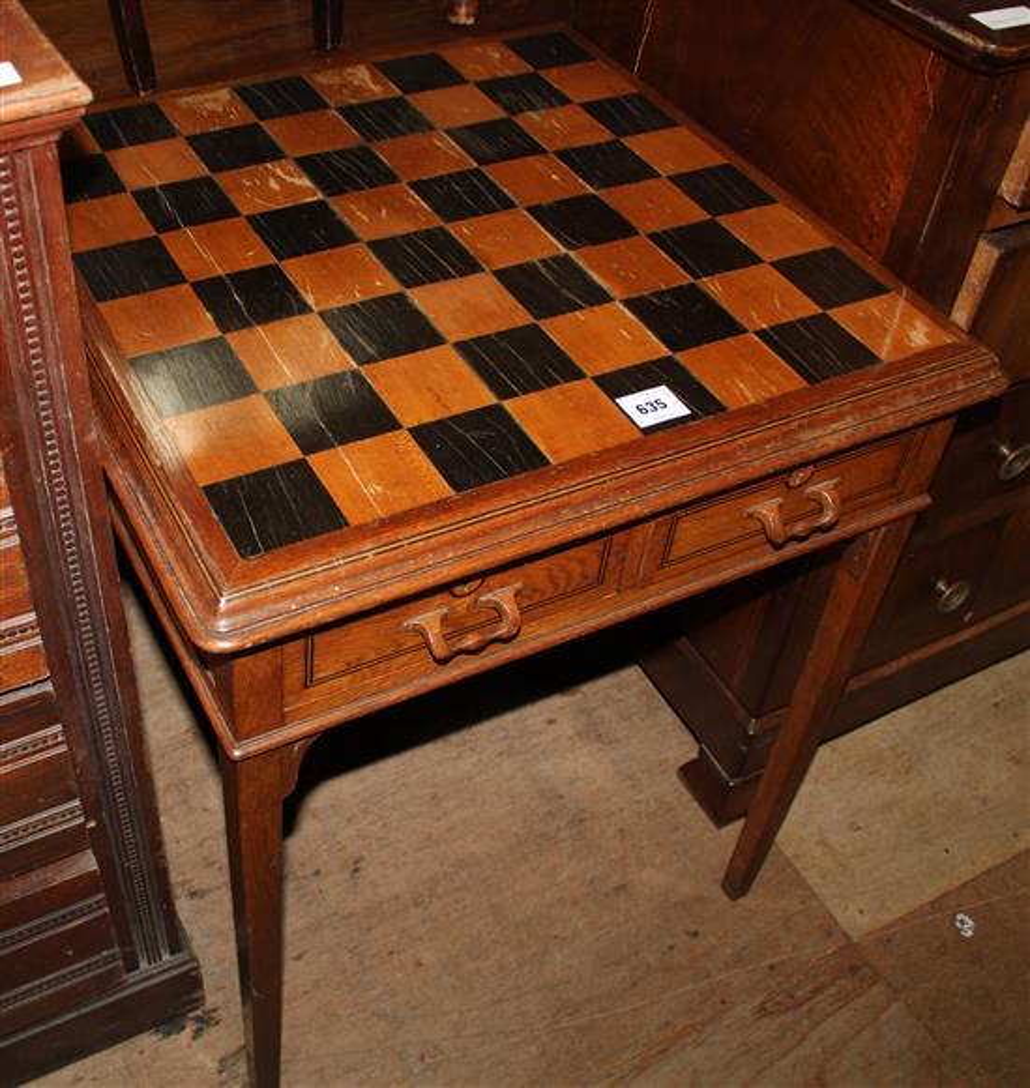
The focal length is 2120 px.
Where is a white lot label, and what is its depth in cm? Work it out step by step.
Pixel: (652, 407)
Endpoints: (615, 401), (690, 411)
Size in the image = sqrt((690 - 615)^2 + (411 - 401)^2) = 76 px
Actual size: about 4.6 cm
Depth = focal length * actual size / size in the image = 2120 * 4.6 / 76 = 128.3 cm
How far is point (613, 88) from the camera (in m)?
1.56
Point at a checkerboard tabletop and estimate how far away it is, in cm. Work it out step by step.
Pixel: (441, 279)
Endpoints: (81, 272), (942, 324)
Size in the image = sqrt((942 - 81)^2 + (324 - 272)^2) = 863 px
Actual size: about 55.8 cm
Depth = focal length * actual size / size in the image = 2120 * 55.8 / 863 = 137.1 cm
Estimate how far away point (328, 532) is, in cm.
119.8
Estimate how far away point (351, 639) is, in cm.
123.8
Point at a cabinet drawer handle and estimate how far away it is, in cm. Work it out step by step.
Pixel: (474, 637)
Endpoints: (405, 630), (519, 611)
Size in the image = sqrt((519 - 405)^2 + (630 - 611)^2) = 116 px
Actual size: about 6.9 cm
Depth = focal length * actual size / size in the image = 2120 * 6.9 / 116 = 126.1 cm
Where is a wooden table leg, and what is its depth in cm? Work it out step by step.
Pixel: (817, 693)
Endpoints: (731, 896), (896, 521)
Size in the image = sqrt((896 - 731)^2 + (896 - 521)^2) = 410 px
Actual size: about 30.1 cm
Depth = focal length * actual size / size in the image = 2120 * 30.1 / 410 = 155.6 cm
